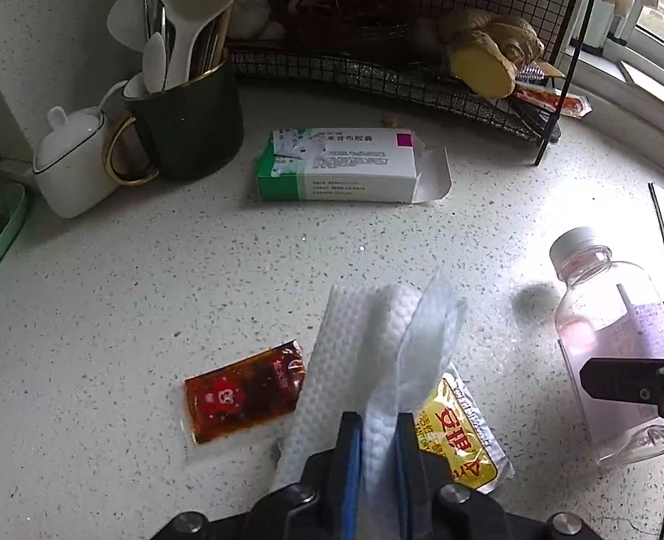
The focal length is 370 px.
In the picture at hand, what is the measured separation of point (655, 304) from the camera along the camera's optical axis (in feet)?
0.463

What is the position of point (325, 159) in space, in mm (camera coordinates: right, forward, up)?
(-6, 241, 76)

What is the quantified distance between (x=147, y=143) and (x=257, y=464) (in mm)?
234

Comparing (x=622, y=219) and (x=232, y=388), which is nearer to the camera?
(x=232, y=388)

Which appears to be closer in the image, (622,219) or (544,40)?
(622,219)

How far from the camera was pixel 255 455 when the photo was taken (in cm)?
16.1

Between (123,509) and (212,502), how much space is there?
57 mm

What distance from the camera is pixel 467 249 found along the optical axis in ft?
0.740

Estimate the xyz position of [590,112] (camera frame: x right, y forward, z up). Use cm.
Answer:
(29.2, 32.1, 20.2)

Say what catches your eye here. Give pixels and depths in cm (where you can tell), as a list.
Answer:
- white pot (72, 159)
- black wire rack (399, 47)
- red sauce packet (245, 398): 17.5 cm
- yellow yeast packet (461, 440): 15.7 cm
- crumpled white paper towel (388, 345): 13.2 cm

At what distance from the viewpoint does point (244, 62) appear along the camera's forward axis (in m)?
0.325

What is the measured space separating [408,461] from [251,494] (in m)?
0.110

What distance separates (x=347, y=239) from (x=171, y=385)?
0.139 meters

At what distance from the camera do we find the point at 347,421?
0.334 feet

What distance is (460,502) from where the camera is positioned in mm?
62

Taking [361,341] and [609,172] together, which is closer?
[361,341]

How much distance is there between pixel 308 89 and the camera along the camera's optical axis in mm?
348

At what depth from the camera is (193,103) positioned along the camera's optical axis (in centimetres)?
22.1
